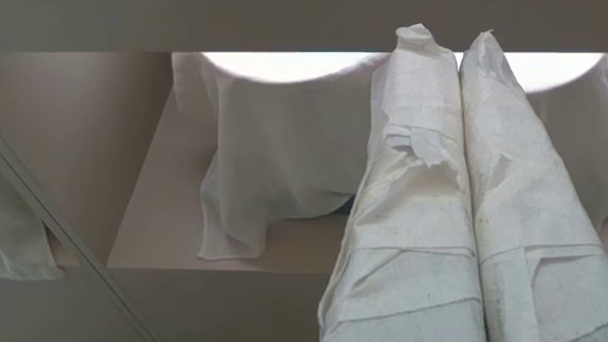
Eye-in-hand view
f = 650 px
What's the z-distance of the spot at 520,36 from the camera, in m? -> 0.47 m
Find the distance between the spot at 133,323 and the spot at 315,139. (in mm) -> 473 mm
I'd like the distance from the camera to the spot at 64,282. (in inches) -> 38 in
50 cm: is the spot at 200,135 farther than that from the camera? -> Yes
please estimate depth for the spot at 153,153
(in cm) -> 100 cm
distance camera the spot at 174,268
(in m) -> 0.90 m
